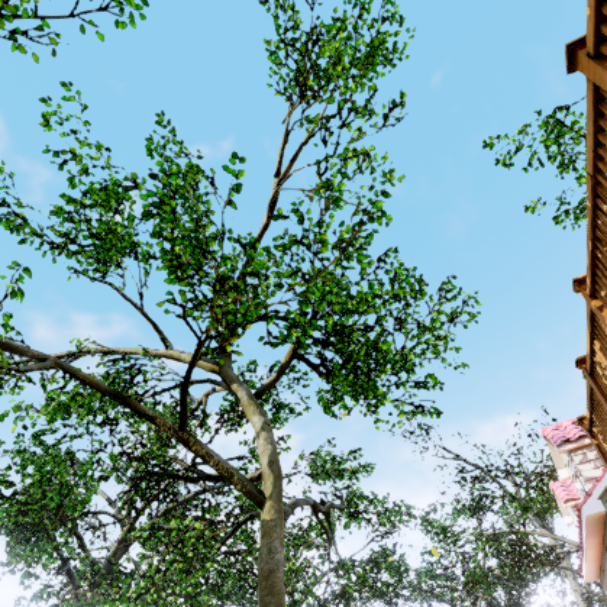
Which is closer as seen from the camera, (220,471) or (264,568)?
(264,568)

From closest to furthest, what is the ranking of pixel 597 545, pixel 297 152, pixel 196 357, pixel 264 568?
pixel 264 568 → pixel 196 357 → pixel 297 152 → pixel 597 545

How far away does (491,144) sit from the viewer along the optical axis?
15.2 metres

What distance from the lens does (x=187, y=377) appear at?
846 cm

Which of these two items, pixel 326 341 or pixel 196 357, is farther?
pixel 326 341

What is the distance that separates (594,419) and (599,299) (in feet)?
6.46

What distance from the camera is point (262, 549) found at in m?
7.25

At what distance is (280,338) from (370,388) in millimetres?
3644

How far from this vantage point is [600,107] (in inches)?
94.3

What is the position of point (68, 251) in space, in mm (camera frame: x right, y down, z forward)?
(-5469, -1091, 11393)

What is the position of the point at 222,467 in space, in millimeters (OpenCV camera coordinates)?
(-1499, 3092, 8329)

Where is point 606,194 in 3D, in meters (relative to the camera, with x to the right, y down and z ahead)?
(1.71, -0.59, 2.64)

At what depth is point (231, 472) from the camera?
326 inches

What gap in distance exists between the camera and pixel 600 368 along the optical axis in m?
3.74

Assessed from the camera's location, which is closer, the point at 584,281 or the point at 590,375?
the point at 584,281

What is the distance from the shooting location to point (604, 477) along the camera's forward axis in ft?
36.5

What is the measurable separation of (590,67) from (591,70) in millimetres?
16

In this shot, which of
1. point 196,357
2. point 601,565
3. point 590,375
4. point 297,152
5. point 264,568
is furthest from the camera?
point 601,565

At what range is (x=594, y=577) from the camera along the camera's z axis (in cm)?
1558

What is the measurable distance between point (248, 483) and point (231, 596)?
16562 mm

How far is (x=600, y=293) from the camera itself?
3193 millimetres

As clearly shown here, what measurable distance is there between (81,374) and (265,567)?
15.4ft

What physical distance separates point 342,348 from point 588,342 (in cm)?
775
